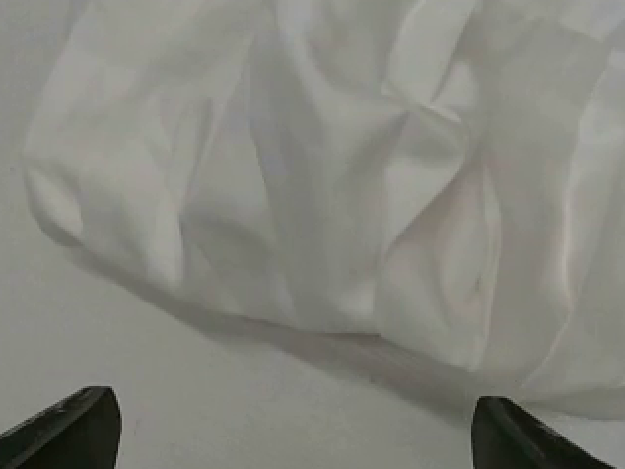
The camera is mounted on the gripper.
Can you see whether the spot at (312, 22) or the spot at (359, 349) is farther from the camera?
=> Depth comparison of the spot at (312, 22) and the spot at (359, 349): the farther is the spot at (359, 349).
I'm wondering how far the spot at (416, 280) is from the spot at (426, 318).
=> A string stretched from the spot at (426, 318) to the spot at (416, 280) would measure 2.0 centimeters.
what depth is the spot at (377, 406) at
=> The spot at (377, 406) has a depth from the camera of 39.8 centimeters.
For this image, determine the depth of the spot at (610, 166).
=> The estimated depth of the spot at (610, 166) from the camera is 39.8 centimeters.
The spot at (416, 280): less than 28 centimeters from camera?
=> no
